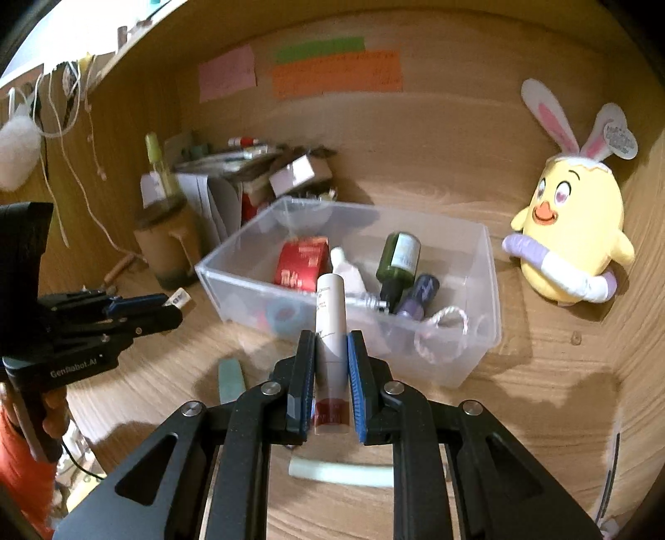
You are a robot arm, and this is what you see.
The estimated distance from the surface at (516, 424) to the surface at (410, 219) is 0.24 meters.
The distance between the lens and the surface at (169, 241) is 0.28 meters.
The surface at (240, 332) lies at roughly 0.26 meters from the camera.
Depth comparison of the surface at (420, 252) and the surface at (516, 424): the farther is the surface at (420, 252).
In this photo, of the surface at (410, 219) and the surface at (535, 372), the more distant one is the surface at (410, 219).
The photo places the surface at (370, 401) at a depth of 0.07 meters.
